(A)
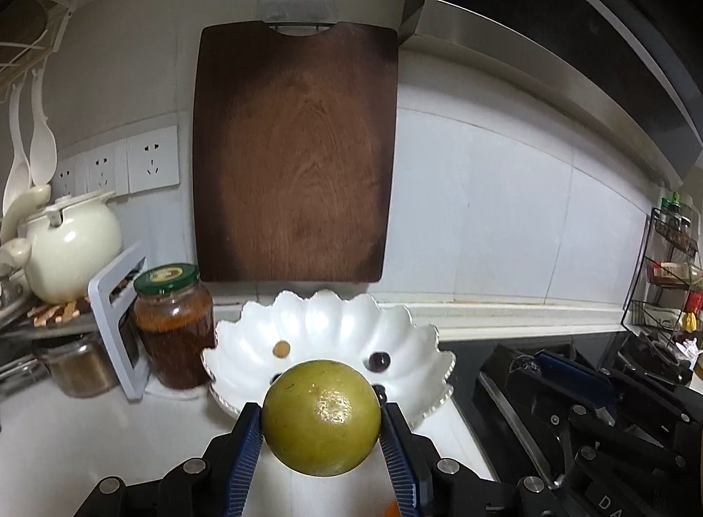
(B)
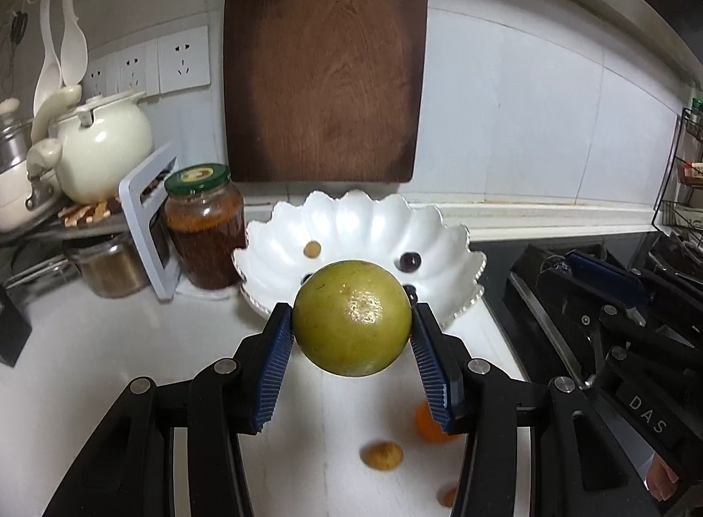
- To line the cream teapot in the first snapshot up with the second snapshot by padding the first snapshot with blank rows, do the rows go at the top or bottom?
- bottom
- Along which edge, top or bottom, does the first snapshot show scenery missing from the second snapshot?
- top
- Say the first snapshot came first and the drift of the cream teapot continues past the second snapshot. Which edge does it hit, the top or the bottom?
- the top
